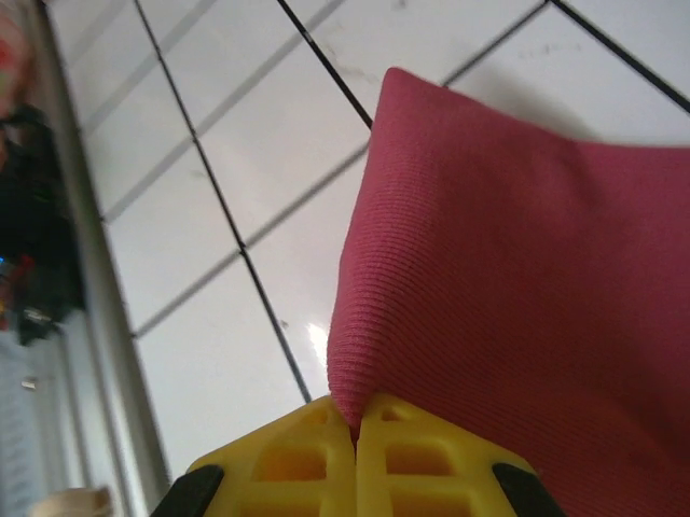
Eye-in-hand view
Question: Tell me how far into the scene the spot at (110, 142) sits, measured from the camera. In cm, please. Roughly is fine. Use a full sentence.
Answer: The spot at (110, 142) lies at roughly 34 cm from the camera.

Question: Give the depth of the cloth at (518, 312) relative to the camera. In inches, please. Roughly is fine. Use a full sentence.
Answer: Looking through the camera, the cloth at (518, 312) is about 5 in away.

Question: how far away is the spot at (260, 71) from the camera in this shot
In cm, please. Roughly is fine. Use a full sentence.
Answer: From the lens, the spot at (260, 71) is about 27 cm away.

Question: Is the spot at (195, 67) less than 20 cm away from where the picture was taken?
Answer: No.

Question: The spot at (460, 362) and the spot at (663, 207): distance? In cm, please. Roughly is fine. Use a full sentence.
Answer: Going straight from the spot at (460, 362) to the spot at (663, 207) covers 10 cm.

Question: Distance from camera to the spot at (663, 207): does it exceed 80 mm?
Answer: Yes.

